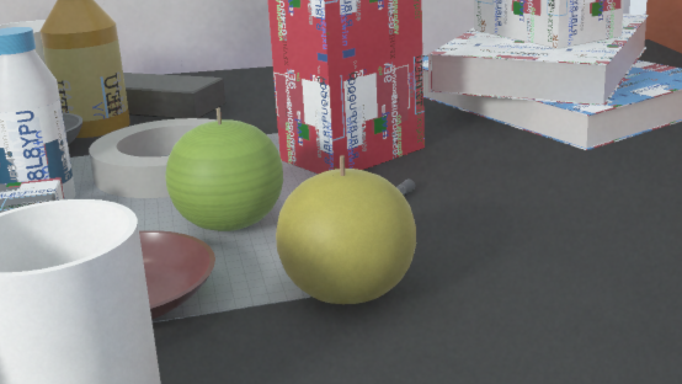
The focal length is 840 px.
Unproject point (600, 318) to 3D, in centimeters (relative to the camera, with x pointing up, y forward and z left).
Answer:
(-6.2, 41.7, -12.9)

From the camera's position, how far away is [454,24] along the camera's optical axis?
1.072m

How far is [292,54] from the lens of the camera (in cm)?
60.6

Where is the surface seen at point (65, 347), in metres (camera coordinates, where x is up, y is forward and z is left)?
(-0.055, 0.301, 0.098)

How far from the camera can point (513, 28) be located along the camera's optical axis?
2.423ft

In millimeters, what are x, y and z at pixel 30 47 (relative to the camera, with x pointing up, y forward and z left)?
(97, 560, 208)

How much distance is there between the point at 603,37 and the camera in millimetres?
719

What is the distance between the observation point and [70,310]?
0.977 ft

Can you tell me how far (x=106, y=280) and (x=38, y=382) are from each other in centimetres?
4.3

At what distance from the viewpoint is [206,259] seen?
1.515ft

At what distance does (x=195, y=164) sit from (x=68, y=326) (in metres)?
0.212

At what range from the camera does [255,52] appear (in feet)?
3.474

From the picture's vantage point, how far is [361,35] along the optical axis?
59.2cm

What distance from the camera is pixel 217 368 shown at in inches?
15.51
